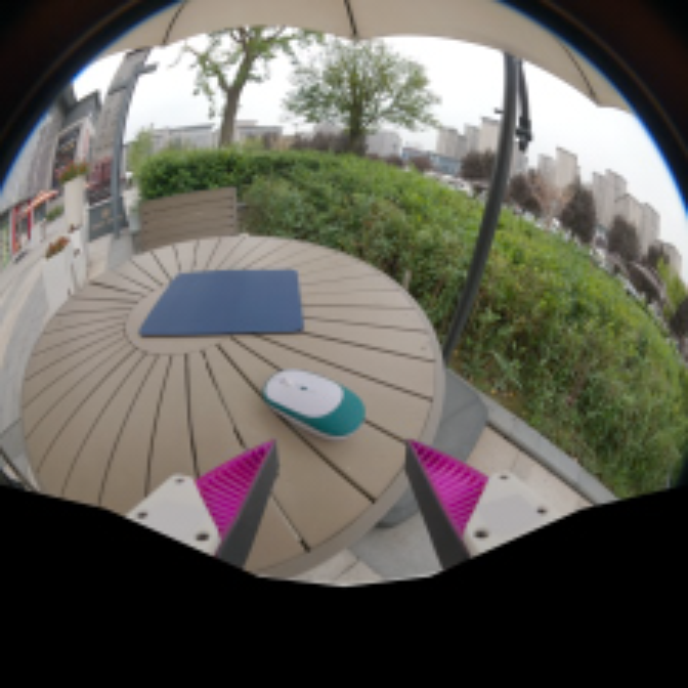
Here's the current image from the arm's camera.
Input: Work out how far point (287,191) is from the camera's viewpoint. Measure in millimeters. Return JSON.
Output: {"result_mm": 2309}
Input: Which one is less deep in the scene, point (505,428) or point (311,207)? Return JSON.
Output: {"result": "point (505,428)"}
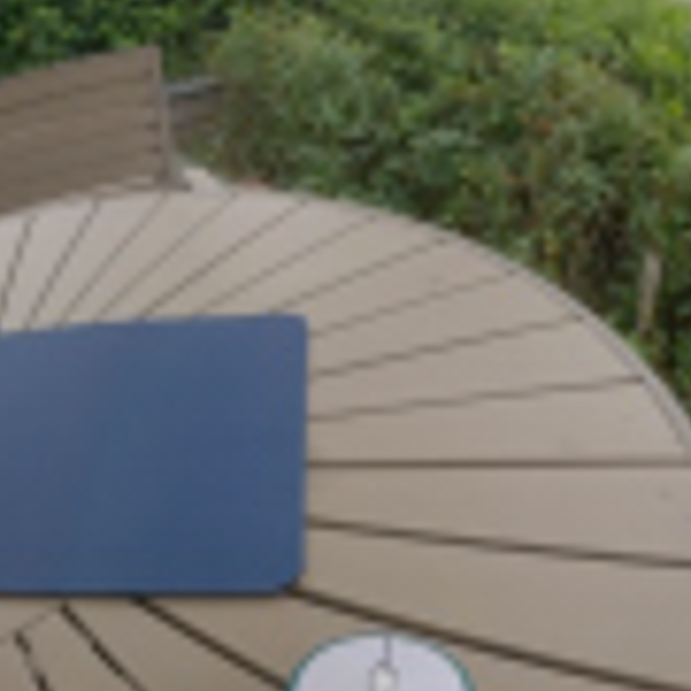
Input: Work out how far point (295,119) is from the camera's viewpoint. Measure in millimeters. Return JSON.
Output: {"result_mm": 2450}
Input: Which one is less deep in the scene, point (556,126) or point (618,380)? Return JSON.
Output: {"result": "point (618,380)"}
